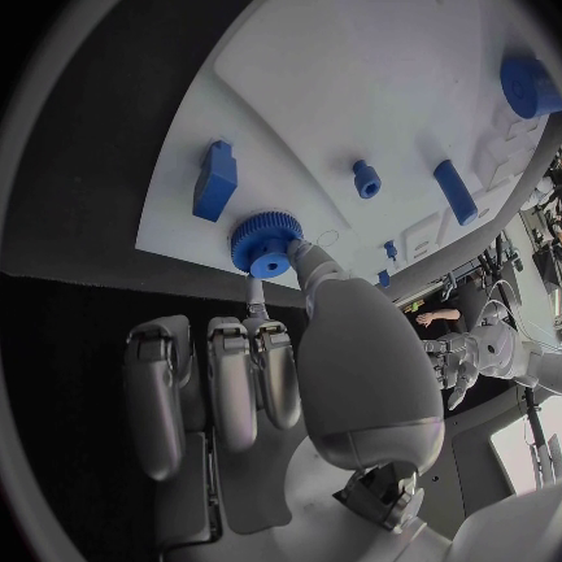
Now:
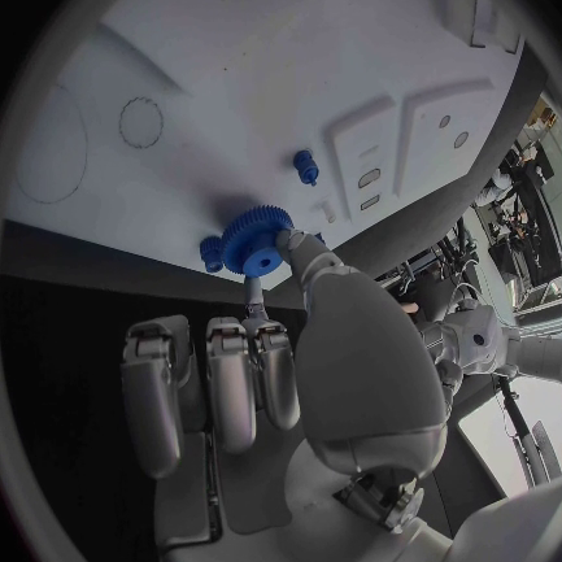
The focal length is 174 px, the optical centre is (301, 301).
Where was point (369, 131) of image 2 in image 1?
[424, 230]
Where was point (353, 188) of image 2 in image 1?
[411, 251]
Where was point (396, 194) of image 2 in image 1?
[437, 244]
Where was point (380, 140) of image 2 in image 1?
[430, 230]
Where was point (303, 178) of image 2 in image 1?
[389, 257]
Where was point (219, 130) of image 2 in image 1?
[359, 241]
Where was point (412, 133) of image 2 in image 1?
[448, 222]
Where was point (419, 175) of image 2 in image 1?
[454, 234]
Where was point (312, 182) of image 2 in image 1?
[394, 259]
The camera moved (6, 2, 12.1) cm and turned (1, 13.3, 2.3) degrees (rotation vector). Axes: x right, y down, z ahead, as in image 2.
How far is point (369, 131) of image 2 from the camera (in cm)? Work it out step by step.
Same point in image 1: (424, 230)
Lens distortion: too large to triangulate
Depth ≈ 9.4 cm
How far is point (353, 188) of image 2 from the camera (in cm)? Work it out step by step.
Same point in image 1: (411, 251)
Lens distortion: too large to triangulate
Depth ≈ 14.5 cm
